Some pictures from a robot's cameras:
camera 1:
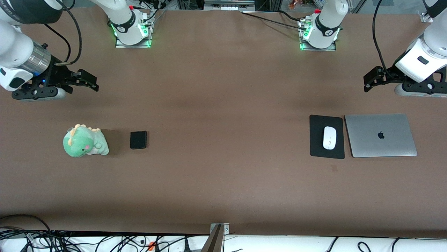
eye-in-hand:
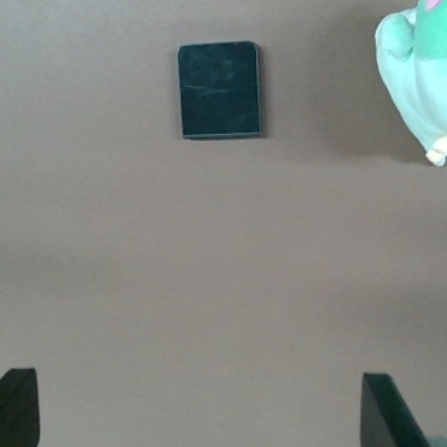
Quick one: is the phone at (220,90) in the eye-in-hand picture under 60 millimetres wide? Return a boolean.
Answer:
False
